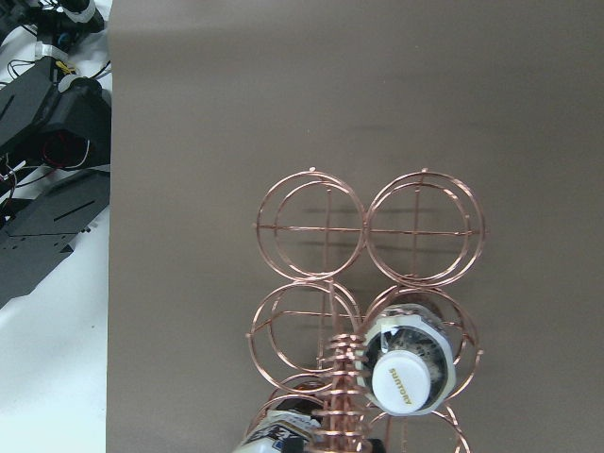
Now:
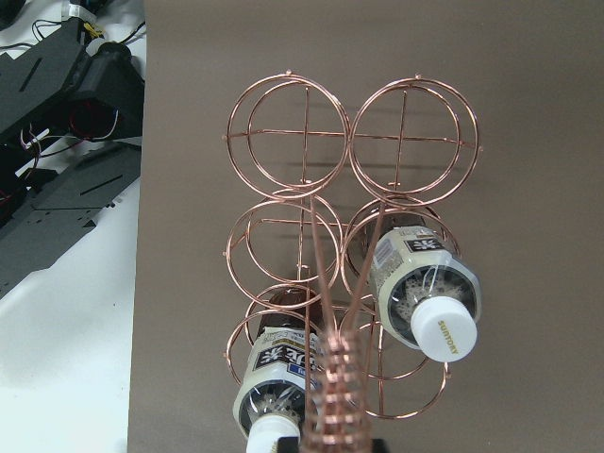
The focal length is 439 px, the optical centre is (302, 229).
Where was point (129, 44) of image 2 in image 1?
[100, 79]
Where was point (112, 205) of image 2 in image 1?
[88, 230]
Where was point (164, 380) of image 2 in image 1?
[139, 395]
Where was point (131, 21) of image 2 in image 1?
[102, 57]
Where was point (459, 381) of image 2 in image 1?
hidden
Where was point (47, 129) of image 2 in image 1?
[24, 161]
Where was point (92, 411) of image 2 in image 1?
[74, 432]
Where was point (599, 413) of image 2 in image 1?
[550, 403]
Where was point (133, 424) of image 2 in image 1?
[110, 440]
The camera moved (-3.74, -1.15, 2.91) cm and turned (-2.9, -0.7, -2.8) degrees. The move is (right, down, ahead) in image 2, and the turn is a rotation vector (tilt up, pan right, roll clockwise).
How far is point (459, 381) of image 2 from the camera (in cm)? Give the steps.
Match in image 1: hidden, so can't triangulate
Depth ≈ 44.1 cm
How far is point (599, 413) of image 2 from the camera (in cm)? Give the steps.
Match in image 1: (550, 403)
Lens distortion: small
Without the rotation = (550, 403) rotated by (2.9, 0.7, 2.8) degrees = (544, 391)
Parallax in x = 544 − 599 = -55 px
Pixels from centre = 544 − 302 = 242 px
Depth = (focal length × move right − pixels from centre × move ahead) ÷ parallax = (439 × (-3.74) − 242 × 2.91) ÷ (-55) = (-1641.86 − 704.22) ÷ (-55) = -2346.08 ÷ (-55) = 42.7 cm
